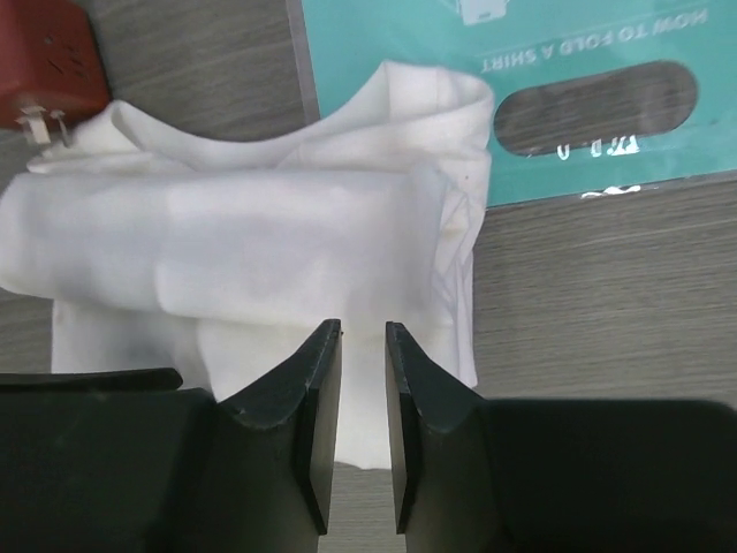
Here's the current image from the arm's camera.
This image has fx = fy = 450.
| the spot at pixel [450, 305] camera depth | 0.184 m |
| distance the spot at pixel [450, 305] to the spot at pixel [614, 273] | 0.087 m |
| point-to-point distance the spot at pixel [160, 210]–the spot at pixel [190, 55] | 0.098 m |
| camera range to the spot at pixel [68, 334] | 0.236 m |
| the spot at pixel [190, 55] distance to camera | 0.241 m |
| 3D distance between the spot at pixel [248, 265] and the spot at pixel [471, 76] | 0.130 m |
